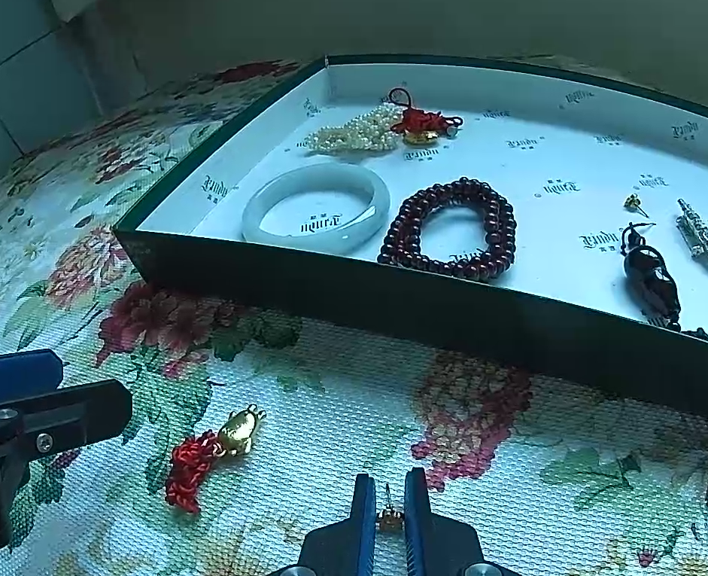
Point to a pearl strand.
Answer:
(352, 133)

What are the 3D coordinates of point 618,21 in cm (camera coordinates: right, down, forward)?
(26.1, -29.7, 36.9)

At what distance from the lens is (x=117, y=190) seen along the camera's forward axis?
299 mm

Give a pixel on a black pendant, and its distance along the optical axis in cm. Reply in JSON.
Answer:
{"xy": [651, 272], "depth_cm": 14.8}

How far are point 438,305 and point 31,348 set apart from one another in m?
0.21

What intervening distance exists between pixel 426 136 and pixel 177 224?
5.60 inches

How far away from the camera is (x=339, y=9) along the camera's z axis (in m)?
0.48

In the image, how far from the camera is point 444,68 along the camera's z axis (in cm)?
28.3

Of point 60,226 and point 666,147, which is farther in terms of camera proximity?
point 60,226

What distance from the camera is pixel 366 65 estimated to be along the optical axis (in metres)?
0.30

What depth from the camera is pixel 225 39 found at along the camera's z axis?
1.807 feet

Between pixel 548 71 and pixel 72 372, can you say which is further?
pixel 548 71

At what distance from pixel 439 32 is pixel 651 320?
1.420 feet

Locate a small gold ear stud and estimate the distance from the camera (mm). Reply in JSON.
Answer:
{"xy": [390, 515], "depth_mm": 117}

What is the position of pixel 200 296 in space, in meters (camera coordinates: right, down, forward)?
(-0.067, 0.002, 0.196)

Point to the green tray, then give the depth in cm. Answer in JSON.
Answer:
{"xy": [536, 329], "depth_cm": 12.6}

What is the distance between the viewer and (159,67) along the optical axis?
628 mm

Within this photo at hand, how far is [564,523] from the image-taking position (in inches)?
4.16

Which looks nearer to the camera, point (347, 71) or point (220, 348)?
point (220, 348)

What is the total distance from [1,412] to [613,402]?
0.589 feet

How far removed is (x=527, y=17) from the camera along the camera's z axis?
412 millimetres

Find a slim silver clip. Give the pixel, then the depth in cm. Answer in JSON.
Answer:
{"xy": [698, 231], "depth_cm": 16.6}

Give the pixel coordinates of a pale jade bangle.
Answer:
[316, 206]
